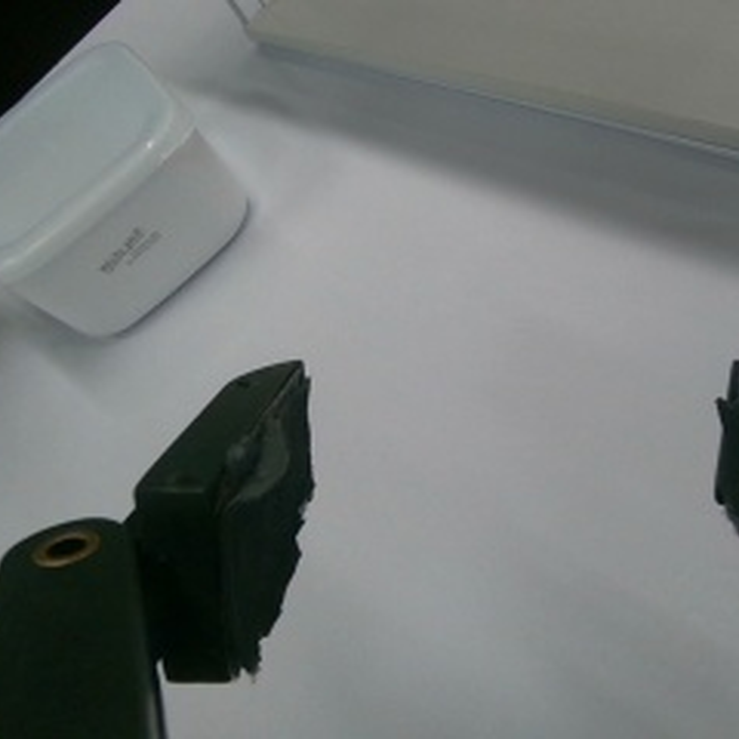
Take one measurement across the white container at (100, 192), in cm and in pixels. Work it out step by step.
Real size ≈ 10.3 cm
Edges: (0, 282), (189, 115)
Apparent size = √((189 - 0)² + (282 - 115)²) = 252 px
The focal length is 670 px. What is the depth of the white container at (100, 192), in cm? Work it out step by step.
Distance = focal length × real size / apparent size = 670 × 10.3 / 252 = 27.4 cm
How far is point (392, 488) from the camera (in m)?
0.231
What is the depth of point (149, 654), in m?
0.056
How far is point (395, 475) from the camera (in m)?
0.233
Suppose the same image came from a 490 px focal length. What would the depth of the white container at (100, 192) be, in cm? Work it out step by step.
Distance = focal length × real size / apparent size = 490 × 10.3 / 252 = 20.0 cm
